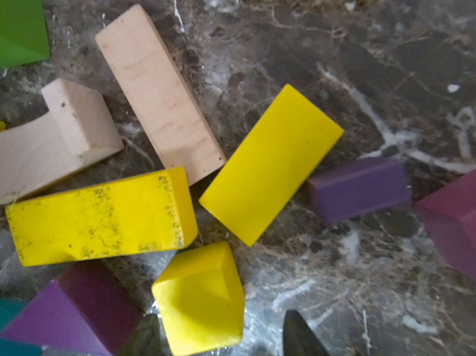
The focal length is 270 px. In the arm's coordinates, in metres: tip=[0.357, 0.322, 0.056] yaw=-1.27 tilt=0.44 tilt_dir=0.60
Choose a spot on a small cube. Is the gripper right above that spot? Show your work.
Small cube: pixel (199, 298)
Going straight down, the gripper lands at: (226, 309)
Gap right in the picture ≈ -0.010 m
Gap up in the picture ≈ 0.004 m
Picture right, in the arm's axes = (cos(yaw), sin(yaw)) = (cos(-1.27), sin(-1.27)) = (0.296, -0.955)
Picture up, in the arm's axes = (-sin(yaw), cos(yaw)) = (0.955, 0.296)
Move = gap right × picture right + gap up × picture up = -0.010 × (0.296, -0.955) + 0.004 × (0.955, 0.296) = (0.001, 0.011) m
Goal = tip + move = (0.357, 0.322) + (0.001, 0.011) = (0.358, 0.333) m
Distance to move = √(0.001² + 0.011²) = 0.011 m
Lined up (within 0.02 m)? 0.011 < 0.02, so yes
